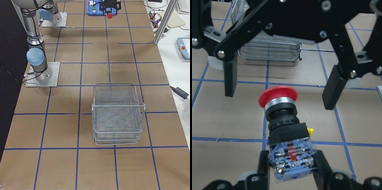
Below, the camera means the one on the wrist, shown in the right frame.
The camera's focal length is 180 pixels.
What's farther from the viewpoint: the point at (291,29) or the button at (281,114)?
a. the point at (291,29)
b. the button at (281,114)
b
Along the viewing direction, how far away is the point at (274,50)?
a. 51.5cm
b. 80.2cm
b
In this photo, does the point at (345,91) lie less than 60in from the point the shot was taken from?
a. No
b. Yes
b
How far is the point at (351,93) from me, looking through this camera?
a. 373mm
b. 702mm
b
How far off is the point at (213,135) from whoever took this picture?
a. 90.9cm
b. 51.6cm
b
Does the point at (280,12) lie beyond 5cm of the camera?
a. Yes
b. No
a
